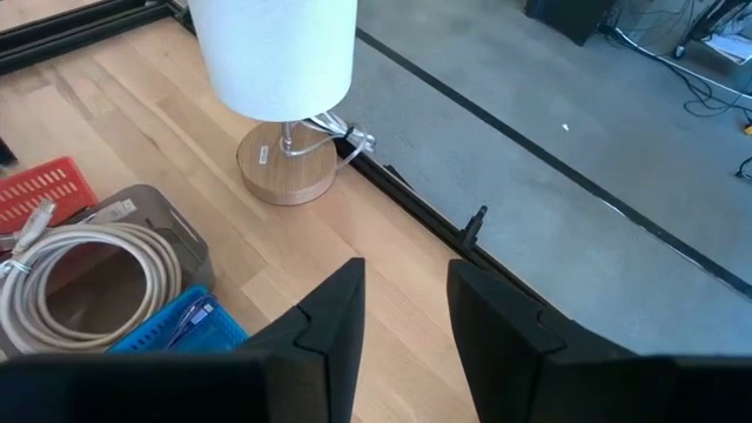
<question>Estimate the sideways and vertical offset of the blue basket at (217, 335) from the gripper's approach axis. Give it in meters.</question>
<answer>left 0.173 meters, then down 0.205 meters</answer>
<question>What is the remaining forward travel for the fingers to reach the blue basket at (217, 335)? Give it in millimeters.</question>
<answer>227 millimeters</answer>
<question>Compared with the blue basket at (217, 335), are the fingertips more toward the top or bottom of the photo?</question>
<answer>top</answer>
